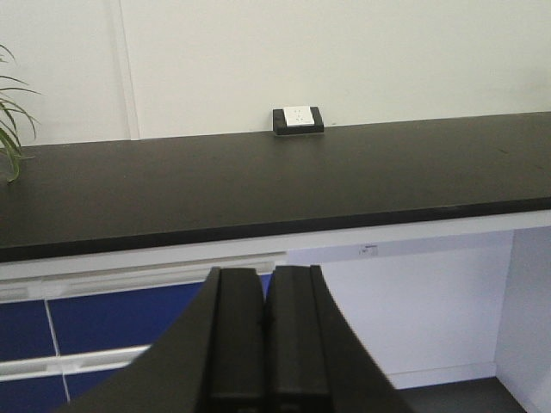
1. I wonder if the point at (31, 250) is further away from the camera than the point at (176, 114). Reply YES or NO.
NO
2. Tell me the distance from the viewpoint to the point at (541, 362). Report lengths in m. Number only.
1.09
3. What's the range from the camera to the point at (321, 82) in m? Number only.
1.31
4. Which is at a greater distance from the camera, the point at (511, 349) or the point at (489, 95)?
point at (489, 95)
5. What depth would a depth sensor at the camera report for the point at (472, 343) in m? Number only.
1.26
6. how far is the point at (511, 349) from the point at (541, 362) in real life
Report lengths in m. Number only.
0.12
